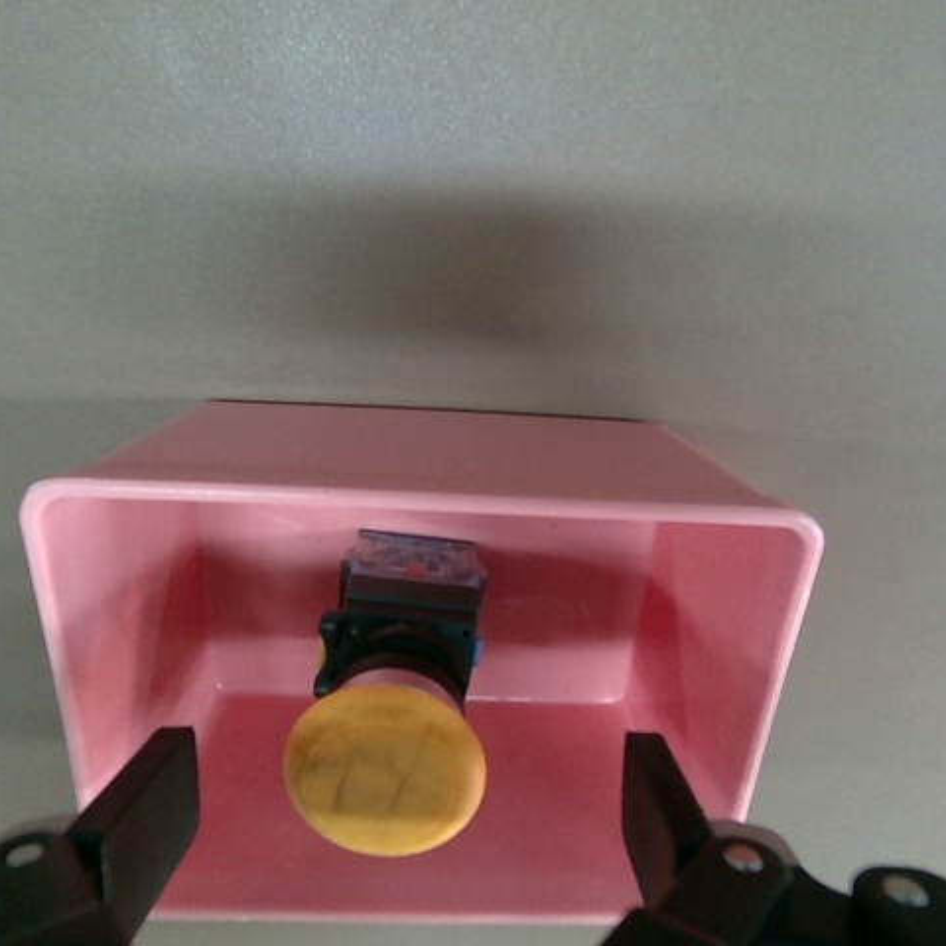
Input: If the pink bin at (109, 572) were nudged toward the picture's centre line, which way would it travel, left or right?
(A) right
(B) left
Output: A
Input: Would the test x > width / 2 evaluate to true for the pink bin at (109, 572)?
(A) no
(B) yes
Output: A
